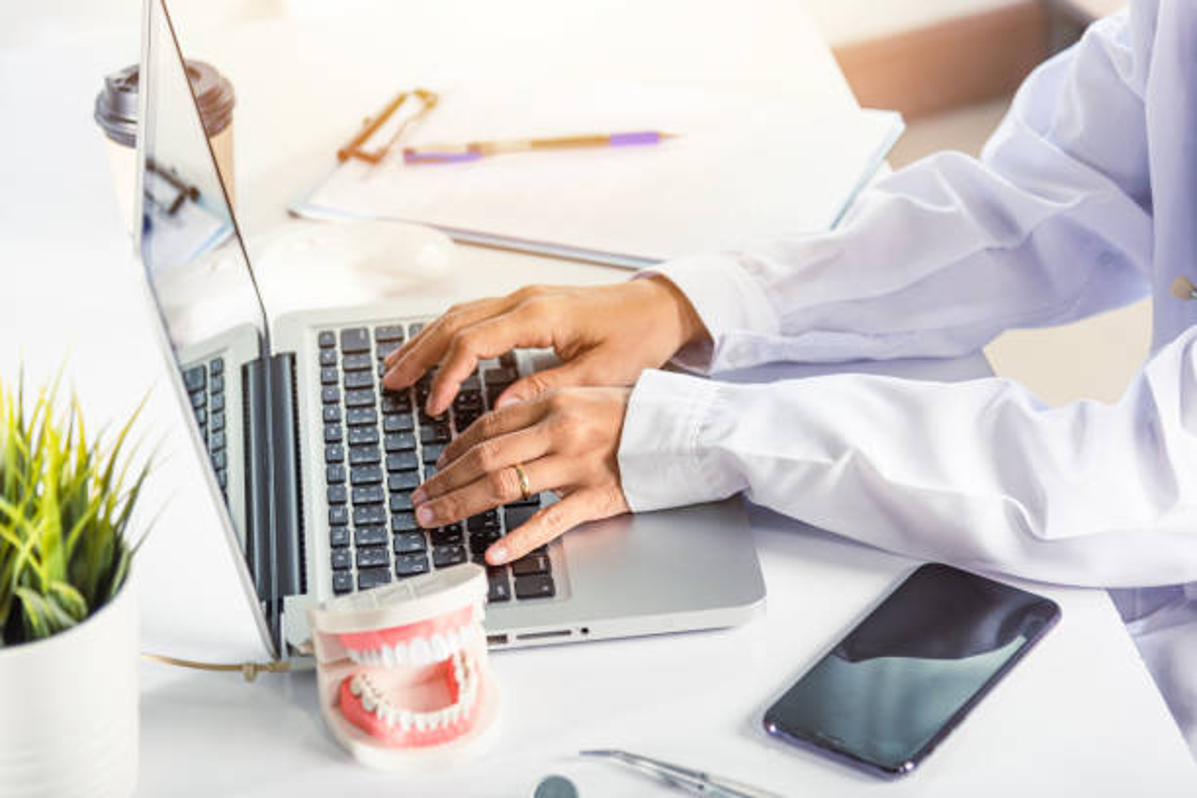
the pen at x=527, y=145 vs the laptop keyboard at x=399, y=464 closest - the laptop keyboard
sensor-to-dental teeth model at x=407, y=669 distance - 89 cm
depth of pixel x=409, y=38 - 148 cm
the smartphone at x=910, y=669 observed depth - 90 cm
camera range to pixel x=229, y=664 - 92 cm
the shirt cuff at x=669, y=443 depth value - 99 cm
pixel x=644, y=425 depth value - 100 cm
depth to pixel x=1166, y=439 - 96 cm
